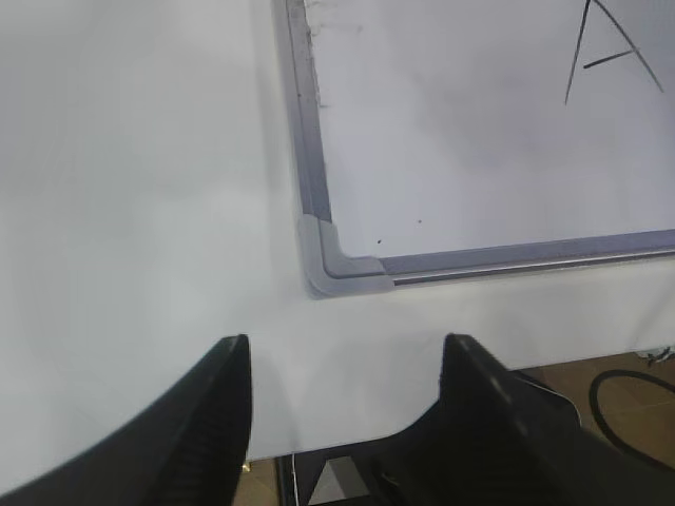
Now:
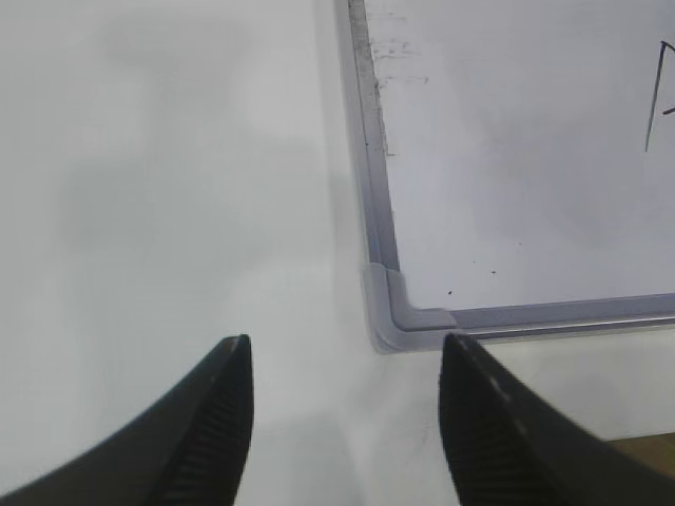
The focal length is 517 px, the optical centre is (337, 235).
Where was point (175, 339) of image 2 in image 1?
[109, 292]
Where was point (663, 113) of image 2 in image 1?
[584, 67]
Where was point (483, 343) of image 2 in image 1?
[409, 287]
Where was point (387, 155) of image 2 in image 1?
[320, 106]
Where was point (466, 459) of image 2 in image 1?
on the gripper
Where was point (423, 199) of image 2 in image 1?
[355, 151]
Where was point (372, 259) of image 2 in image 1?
[305, 211]
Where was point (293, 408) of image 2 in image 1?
hidden
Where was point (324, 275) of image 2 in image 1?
[258, 226]
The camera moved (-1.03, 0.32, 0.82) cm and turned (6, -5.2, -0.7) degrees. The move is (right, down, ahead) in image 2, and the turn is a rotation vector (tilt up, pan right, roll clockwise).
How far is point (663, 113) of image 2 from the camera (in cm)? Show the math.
Match in image 1: (584, 67)
Lens distortion: small
Without the rotation = (584, 67) rotated by (-6, 5.2, 0.7) degrees = (638, 122)
Parallax in x = 638 - 663 = -25 px
Pixels from centre = 638 - 337 = 301 px
Depth = (focal length * move right - pixels from centre * move ahead) / parallax = (517 * (-1.03) - 301 * 0.82) / (-25) = (-532.51 - 246.82) / (-25) = -779.33 / (-25) = 31.2 cm
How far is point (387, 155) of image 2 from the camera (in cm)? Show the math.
Match in image 1: (320, 106)
Lens distortion: small
Without the rotation = (320, 106) rotated by (-6, 5.2, 0.7) degrees = (368, 162)
Parallax in x = 368 - 387 = -19 px
Pixels from centre = 368 - 337 = 31 px
Depth = (focal length * move right - pixels from centre * move ahead) / parallax = (517 * (-1.03) - 31 * 0.82) / (-19) = (-532.51 - 25.42) / (-19) = -557.93 / (-19) = 29.4 cm
